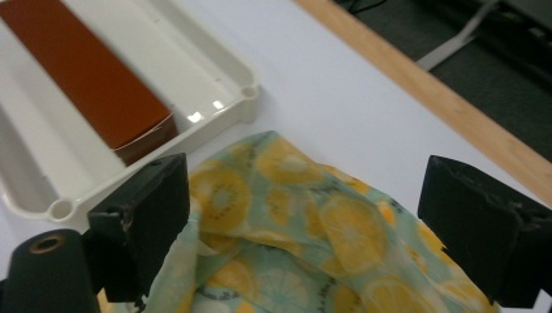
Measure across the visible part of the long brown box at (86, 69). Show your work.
True size ≈ 4.7 cm
Edges: (64, 92), (107, 49)
Size in pixels = √((107 − 64)² + (92 − 49)²) = 61 px
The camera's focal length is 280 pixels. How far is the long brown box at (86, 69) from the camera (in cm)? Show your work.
Distance = focal length × true size / size in pixels = 280 × 4.7 / 61 = 21.6 cm
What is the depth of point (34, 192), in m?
0.212
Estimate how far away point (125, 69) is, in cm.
21.8
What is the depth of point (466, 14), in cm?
160.9
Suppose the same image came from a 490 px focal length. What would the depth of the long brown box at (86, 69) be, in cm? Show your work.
Distance = focal length × true size / size in pixels = 490 × 4.7 / 61 = 37.8 cm
